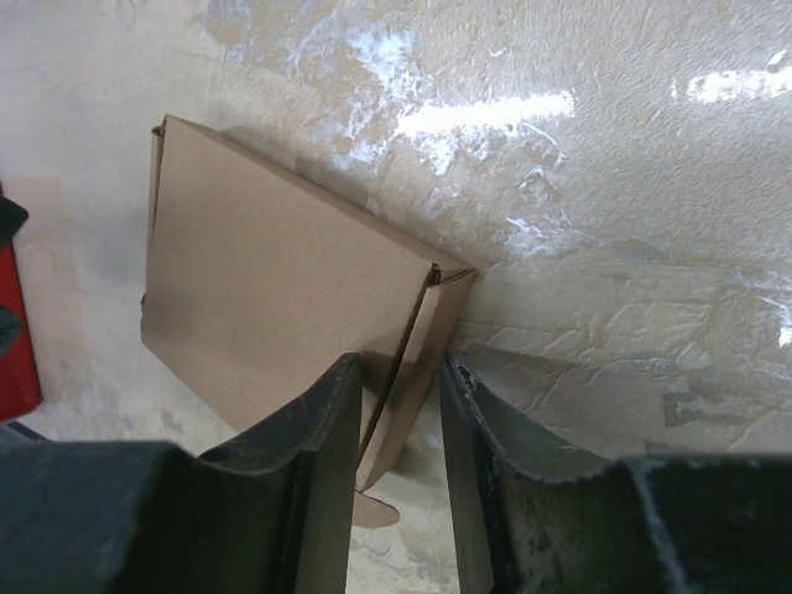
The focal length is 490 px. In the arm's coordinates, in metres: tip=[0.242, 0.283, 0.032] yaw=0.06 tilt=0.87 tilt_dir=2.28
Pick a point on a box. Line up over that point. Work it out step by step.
Box: pixel (274, 277)
Going straight down, the gripper lands at: (401, 363)
Error right in the picture ≈ -0.045 m
Error up in the picture ≈ 0.024 m
Picture right, in the arm's axes = (cos(yaw), sin(yaw)) = (cos(0.06), sin(0.06)) = (0.998, 0.060)
Picture up, in the arm's axes = (-sin(yaw), cos(yaw)) = (-0.060, 0.998)
Move = error right · picture right + error up · picture up = -0.045 · (0.998, 0.060) + 0.024 · (-0.060, 0.998) = (-0.046, 0.021) m
New position = tip + move = (0.242, 0.283) + (-0.046, 0.021) = (0.196, 0.304) m
Distance to move = √((-0.046)² + 0.021²) = 0.051 m
Lined up to begin with (within 0.02 m)? 0.051 ≥ 0.02, so no
